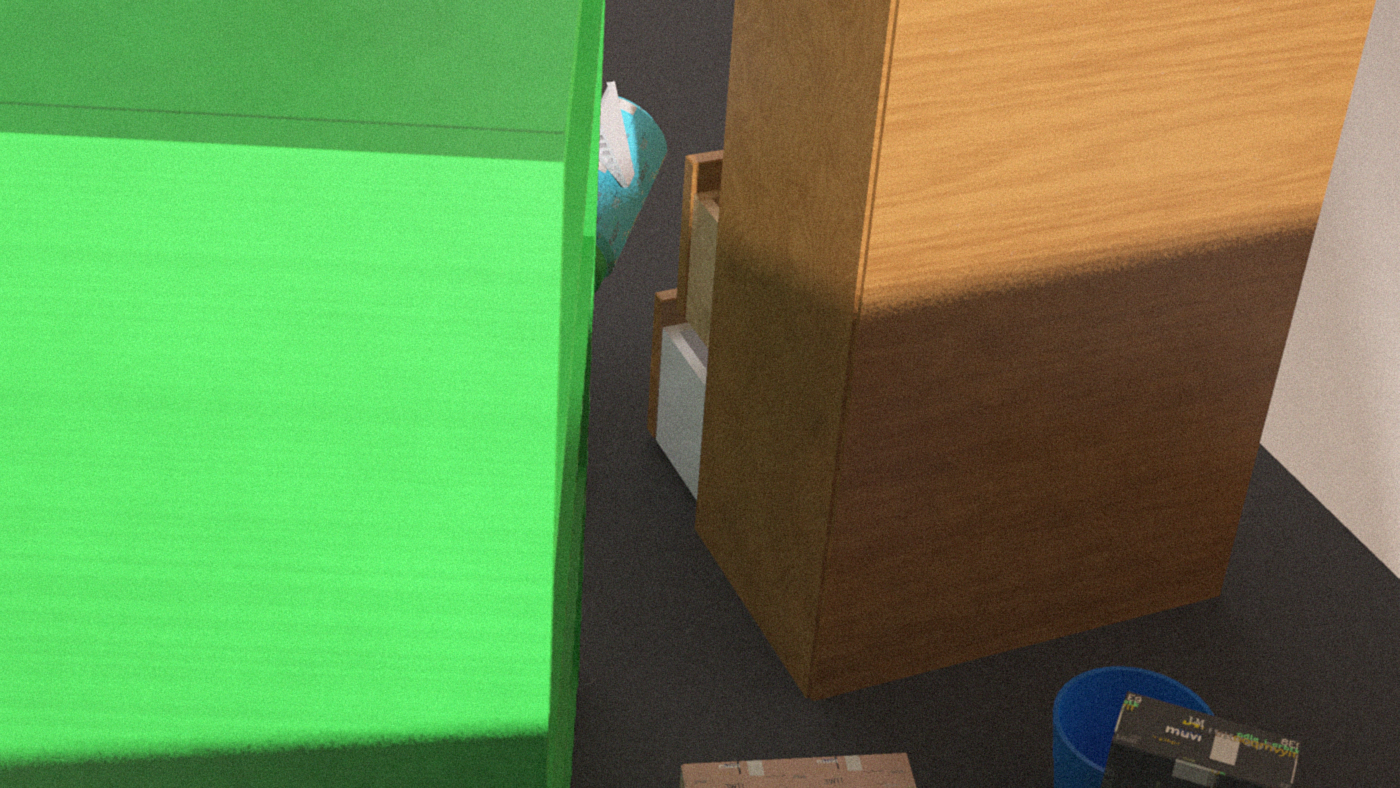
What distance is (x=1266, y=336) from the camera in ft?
4.182

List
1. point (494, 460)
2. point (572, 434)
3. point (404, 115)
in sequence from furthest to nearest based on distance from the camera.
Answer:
point (572, 434), point (494, 460), point (404, 115)

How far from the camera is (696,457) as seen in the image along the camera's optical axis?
142.4 centimetres

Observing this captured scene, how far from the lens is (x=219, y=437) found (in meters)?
0.618

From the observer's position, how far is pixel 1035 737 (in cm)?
128.2

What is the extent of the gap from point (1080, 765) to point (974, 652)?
18.2cm

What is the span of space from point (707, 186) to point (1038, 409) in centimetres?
25.8

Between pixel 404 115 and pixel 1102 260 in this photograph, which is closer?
pixel 404 115

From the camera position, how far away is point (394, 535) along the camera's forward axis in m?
0.639

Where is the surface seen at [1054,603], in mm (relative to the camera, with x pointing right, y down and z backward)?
(219, 129, -1335)

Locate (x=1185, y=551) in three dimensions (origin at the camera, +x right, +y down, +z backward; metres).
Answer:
(0.305, 0.099, -1.359)

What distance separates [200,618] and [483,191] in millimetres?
177

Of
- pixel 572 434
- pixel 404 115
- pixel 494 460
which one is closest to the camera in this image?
pixel 404 115

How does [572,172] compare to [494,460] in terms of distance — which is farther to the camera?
[572,172]

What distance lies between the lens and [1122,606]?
1.364 metres

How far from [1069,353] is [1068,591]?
0.188m

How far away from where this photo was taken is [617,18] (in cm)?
203.8

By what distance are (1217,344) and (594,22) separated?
473 mm

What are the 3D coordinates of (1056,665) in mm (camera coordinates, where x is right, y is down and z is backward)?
(220, 168, -1335)

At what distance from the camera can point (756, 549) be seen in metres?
1.327

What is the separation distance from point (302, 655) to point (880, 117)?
0.506 meters

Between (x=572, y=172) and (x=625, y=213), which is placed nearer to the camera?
(x=572, y=172)

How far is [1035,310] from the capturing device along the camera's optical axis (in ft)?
3.889
